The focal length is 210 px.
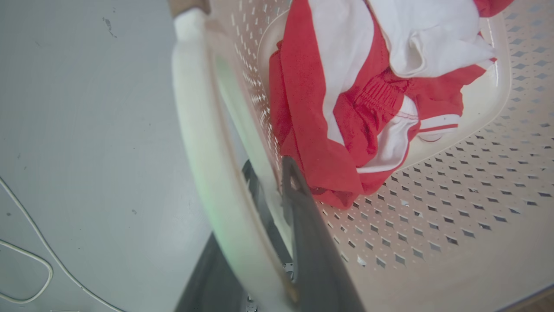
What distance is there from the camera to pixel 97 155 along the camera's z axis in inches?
14.92

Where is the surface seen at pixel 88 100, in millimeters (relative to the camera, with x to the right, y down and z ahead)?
(-325, -86, 356)

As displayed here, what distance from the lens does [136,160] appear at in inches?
14.98

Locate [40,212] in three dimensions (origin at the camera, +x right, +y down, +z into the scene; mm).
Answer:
(-484, 127, 406)

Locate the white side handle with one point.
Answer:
(199,143)

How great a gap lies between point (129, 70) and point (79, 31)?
106 mm

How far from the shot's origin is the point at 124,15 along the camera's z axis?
0.331 m

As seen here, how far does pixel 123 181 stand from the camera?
38.9 centimetres

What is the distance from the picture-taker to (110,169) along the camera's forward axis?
38.4cm

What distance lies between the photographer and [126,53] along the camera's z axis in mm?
338

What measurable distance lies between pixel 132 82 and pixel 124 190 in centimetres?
19.9

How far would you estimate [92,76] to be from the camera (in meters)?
0.346

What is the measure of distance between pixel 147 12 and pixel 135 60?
8.0 centimetres

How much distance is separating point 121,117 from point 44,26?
0.216 metres

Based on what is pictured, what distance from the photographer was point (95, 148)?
377 millimetres
